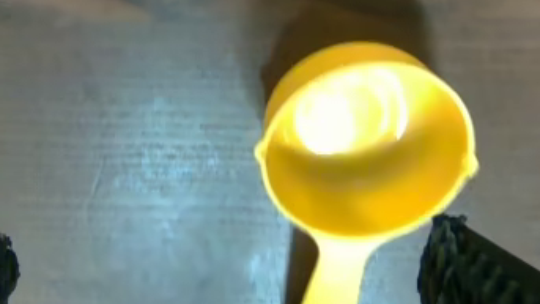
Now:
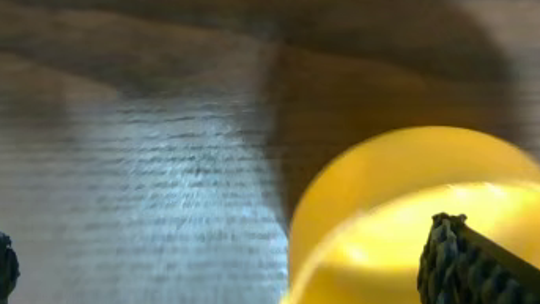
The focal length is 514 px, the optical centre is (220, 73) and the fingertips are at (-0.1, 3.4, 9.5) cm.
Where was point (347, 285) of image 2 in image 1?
[301, 165]
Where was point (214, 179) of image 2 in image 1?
[213, 83]
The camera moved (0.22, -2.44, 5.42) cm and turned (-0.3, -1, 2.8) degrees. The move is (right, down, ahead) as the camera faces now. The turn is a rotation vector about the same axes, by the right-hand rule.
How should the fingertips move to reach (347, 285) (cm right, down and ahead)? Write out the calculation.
Same point in image 1: (301, 165)
Lens distortion: small
With the camera's turn undone = (301, 165) rotated by (0.3, 1, -2.8) degrees = (314, 158)
Parallax in y = 158 − 285 = -127 px
Pixels from centre = 158 − 73 = 85 px
Depth = (focal length × move down − pixels from centre × move ahead) ÷ parallax = (514 × (-2.44) − 85 × 5.42) ÷ (-127) = (-1254.16 − 460.7) ÷ (-127) = -1714.86 ÷ (-127) = 13.5 cm
Right of the camera = (x − centre x) × depth ÷ focal length = (347 − 220) × 13.5 ÷ 514 = 3.3 cm
Down from the camera = (y − centre y) × depth ÷ focal length = (285 − 73) × 13.5 ÷ 514 = 5.6 cm
Offset = (right, down, depth) − fingertips = (3.3, 5.6, 13.5) − (-0.1, 3.4, 9.5) = (3.4, 2.2, 4.0) cm
Would the fingertips close on that exact spot? no
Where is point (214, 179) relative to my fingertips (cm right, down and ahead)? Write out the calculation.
Same point in image 1: (213, 83)
Lens distortion: small
With the camera's turn undone = (213, 83) rotated by (0.3, 1, -2.8) degrees = (222, 80)
Parallax in y = 80 − 179 = -99 px
Pixels from centre = 80 − 73 = 7 px
Depth = (focal length × move down − pixels from centre × move ahead) ÷ parallax = (514 × (-2.44) − 7 × 5.42) ÷ (-99) = (-1254.16 − 37.94) ÷ (-99) = -1292.1 ÷ (-99) = 13.1 cm
Right of the camera = (x − centre x) × depth ÷ focal length = (214 − 220) × 13.1 ÷ 514 = -0.2 cm
Down from the camera = (y − centre y) × depth ÷ focal length = (179 − 73) × 13.1 ÷ 514 = 2.7 cm
Offset = (right, down, depth) − fingertips = (-0.2, 2.7, 13.1) − (-0.1, 3.4, 9.5) = (-0.1, -0.7, 3.6) cm
Would the fingertips close on that exact spot? no
